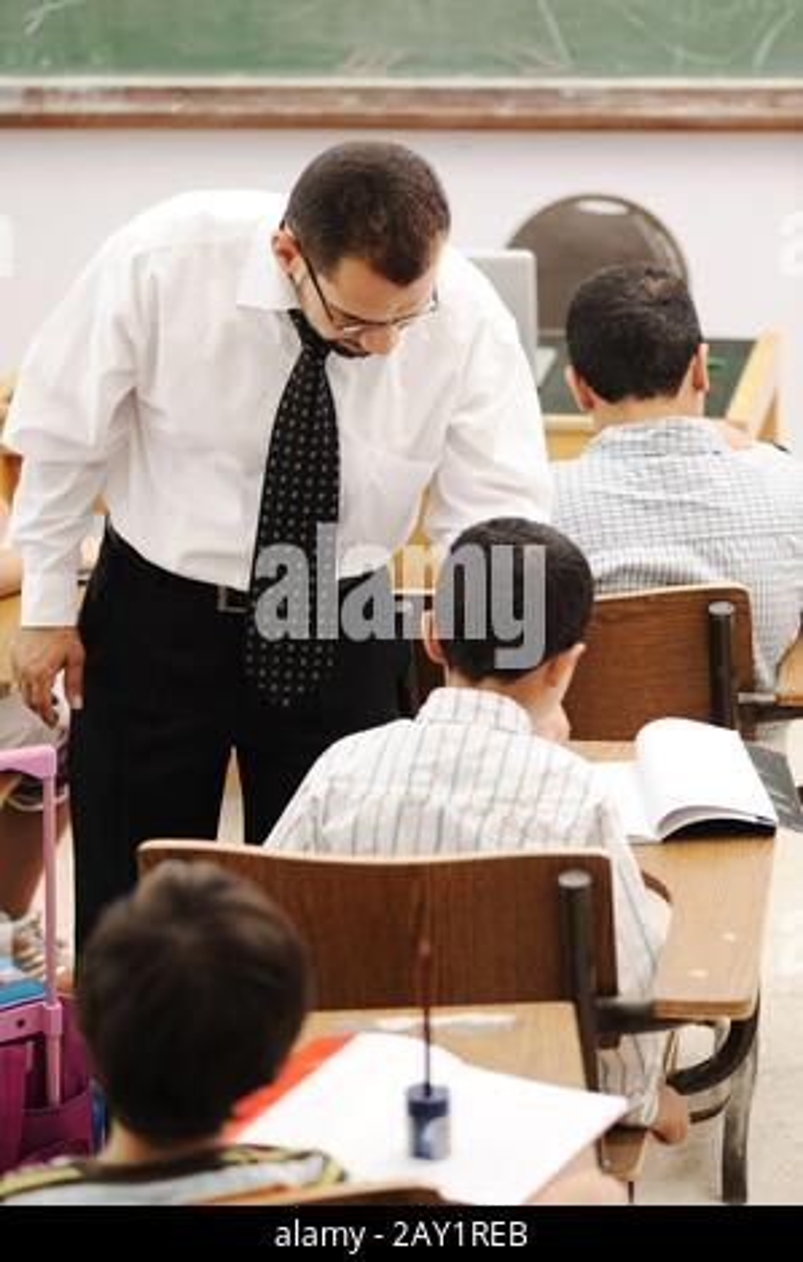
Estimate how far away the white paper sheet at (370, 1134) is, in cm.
304.9
